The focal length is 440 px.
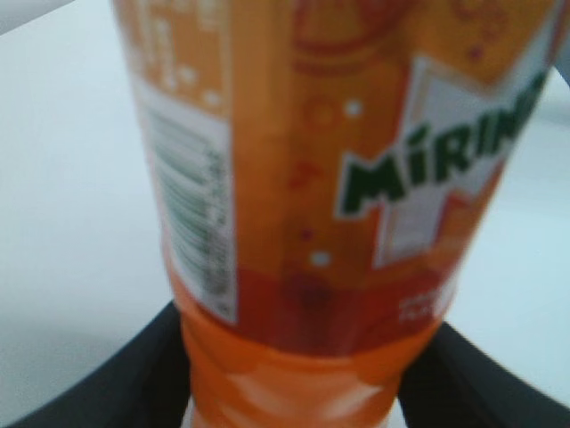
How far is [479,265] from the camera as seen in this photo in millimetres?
188

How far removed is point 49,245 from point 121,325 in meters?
0.056

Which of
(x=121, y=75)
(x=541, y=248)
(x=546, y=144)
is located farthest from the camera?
(x=121, y=75)

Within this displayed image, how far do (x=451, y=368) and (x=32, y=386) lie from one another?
0.133 m

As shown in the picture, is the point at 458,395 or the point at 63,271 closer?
the point at 458,395

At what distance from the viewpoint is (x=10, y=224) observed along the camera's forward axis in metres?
0.199

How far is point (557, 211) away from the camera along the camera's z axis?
213 millimetres

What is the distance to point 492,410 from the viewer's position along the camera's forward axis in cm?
7.0

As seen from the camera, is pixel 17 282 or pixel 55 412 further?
pixel 17 282

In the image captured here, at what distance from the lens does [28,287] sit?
0.571 feet

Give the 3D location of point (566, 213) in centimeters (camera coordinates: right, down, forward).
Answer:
(13.6, 0.7, 21.3)

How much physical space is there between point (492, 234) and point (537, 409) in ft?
0.475

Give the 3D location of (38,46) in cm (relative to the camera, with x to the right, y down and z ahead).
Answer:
(-18.8, -11.6, 33.8)

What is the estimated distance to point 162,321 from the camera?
0.333 ft

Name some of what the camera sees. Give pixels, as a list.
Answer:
- bottle [329,178]

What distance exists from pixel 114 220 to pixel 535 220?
0.647 feet

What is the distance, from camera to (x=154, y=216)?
0.677 ft

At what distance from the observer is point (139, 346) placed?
9.1cm
